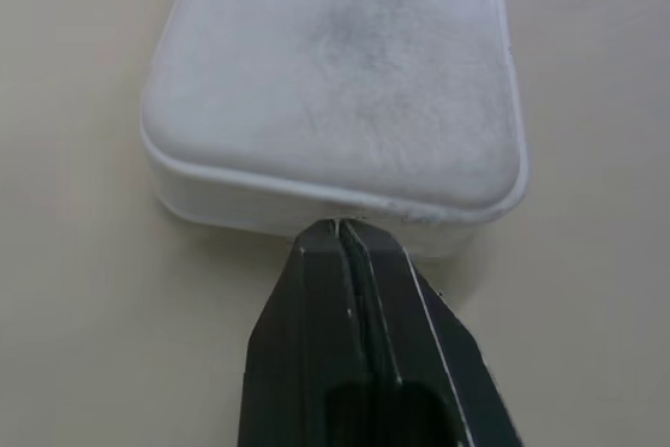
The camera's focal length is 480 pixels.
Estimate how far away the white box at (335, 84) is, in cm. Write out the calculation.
Real span ~ 8.3 cm
Edge pixels: (148, 84), (515, 84)
Span in pixels = 515 - 148 = 367 px
Distance = focal length * real span / span in pixels = 480 * 8.3 / 367 = 10.9 cm
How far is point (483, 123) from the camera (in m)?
0.10
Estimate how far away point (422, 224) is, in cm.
9.8
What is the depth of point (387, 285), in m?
0.07
